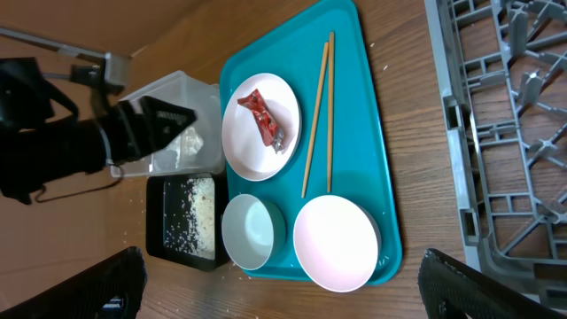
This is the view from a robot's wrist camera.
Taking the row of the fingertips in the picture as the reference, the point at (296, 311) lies below it.
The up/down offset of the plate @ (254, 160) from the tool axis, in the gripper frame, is 14.8cm down.
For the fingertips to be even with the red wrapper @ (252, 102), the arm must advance 43.3cm.
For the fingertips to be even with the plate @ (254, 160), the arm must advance 39.6cm.
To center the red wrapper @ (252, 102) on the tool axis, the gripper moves 5.3cm to the left and 5.1cm down.
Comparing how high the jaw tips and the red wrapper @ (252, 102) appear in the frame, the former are lower.
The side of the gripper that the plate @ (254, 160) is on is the left.
